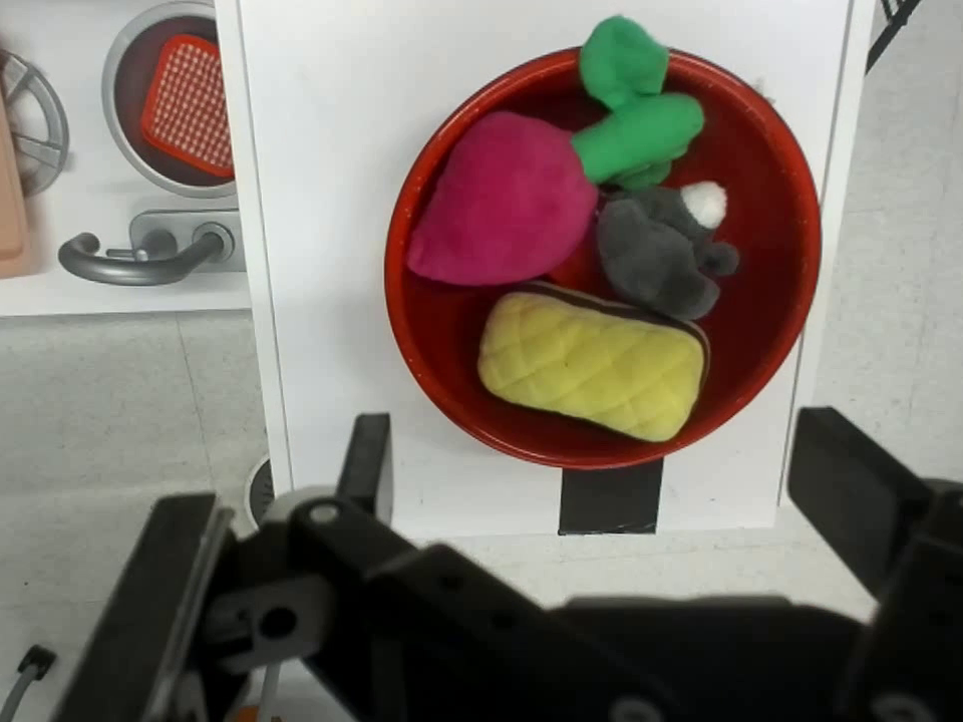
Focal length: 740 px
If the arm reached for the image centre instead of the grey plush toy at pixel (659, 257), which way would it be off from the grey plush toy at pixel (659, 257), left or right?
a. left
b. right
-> a. left
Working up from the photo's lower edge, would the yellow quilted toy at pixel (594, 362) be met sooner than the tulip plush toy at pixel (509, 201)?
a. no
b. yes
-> b. yes
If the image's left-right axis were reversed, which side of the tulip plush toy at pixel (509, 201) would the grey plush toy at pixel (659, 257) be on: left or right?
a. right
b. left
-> b. left
